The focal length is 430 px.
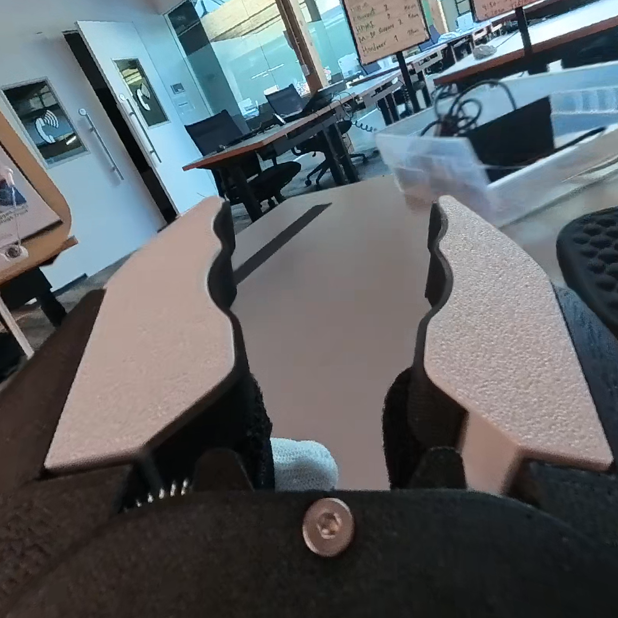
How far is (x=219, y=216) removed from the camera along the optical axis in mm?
112

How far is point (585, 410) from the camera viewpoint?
2.66 inches

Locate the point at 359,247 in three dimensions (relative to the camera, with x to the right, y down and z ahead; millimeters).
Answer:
(65, -83, 532)

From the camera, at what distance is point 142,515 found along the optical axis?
5.7 cm

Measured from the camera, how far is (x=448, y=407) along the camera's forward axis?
0.231 feet

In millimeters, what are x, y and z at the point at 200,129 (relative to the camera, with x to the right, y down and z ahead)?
(-789, -1342, 3025)

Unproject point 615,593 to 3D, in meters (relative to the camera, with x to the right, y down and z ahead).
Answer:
(0.032, 0.028, 0.049)

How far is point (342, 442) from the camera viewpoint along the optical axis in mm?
280

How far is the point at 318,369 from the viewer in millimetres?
353

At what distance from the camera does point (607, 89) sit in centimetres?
42.8

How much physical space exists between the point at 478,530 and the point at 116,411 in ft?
0.175

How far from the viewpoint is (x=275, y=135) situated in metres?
2.364

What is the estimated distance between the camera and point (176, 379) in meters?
0.076
